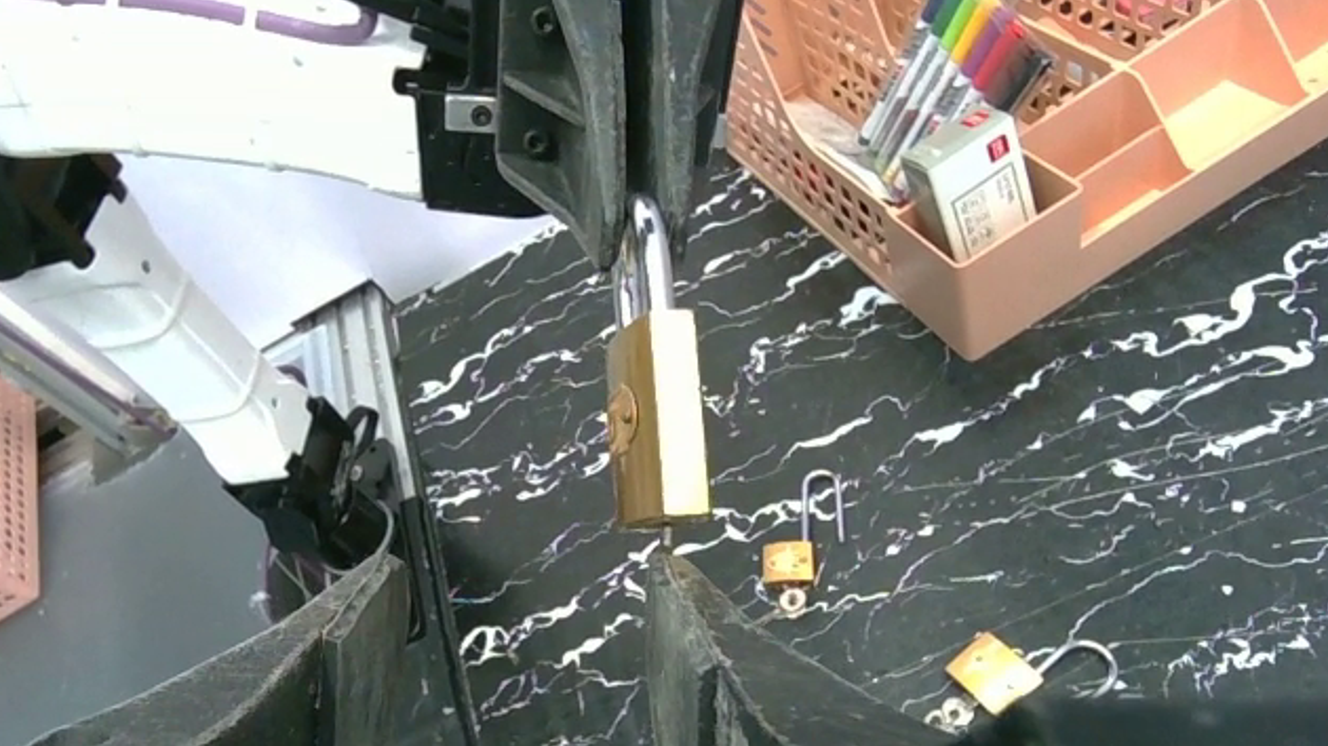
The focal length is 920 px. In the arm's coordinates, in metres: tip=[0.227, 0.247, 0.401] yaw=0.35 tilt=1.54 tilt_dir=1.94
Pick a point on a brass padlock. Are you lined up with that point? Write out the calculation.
Brass padlock: pixel (650, 411)
Where the gripper would land if lowered vertically: below the picture
Gap right in the picture ~ 0.021 m
Gap up in the picture ~ 0.037 m
Picture right, in the arm's axes = (cos(yaw), sin(yaw)) = (cos(0.35), sin(0.35)) = (0.939, 0.343)
Picture up, in the arm's axes = (-sin(yaw), cos(yaw)) = (-0.343, 0.939)
Move = gap right * picture right + gap up * picture up = 0.021 * (0.939, 0.343) + 0.037 * (-0.343, 0.939) = (0.007, 0.042) m
Goal = tip + move = (0.227, 0.247) + (0.007, 0.042) = (0.234, 0.289) m
Distance to move = sqrt(0.007**2 + 0.042**2) = 0.043 m
Lined up (within 0.02 m)? 0.043 >= 0.02, so no
